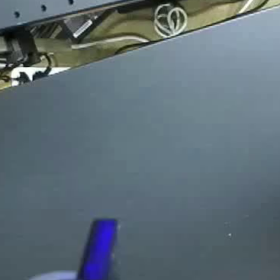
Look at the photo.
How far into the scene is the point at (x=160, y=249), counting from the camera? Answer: The camera is 61.1 cm from the point at (x=160, y=249).
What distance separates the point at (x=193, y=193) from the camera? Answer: 59.0 cm.
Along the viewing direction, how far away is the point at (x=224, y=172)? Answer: I'd estimate 57.8 cm.
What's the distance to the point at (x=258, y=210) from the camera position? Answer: Its depth is about 57.6 cm.
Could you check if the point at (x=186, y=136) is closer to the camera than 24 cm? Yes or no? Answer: No.
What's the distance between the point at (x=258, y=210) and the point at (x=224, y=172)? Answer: I get 5.3 cm.
